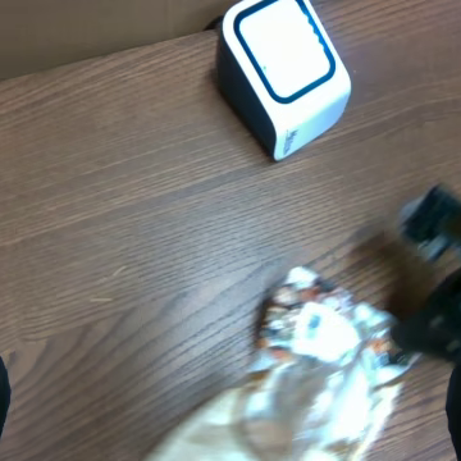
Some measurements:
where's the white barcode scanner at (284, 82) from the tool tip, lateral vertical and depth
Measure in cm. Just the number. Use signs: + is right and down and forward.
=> +5.3, -3.1, +30.1
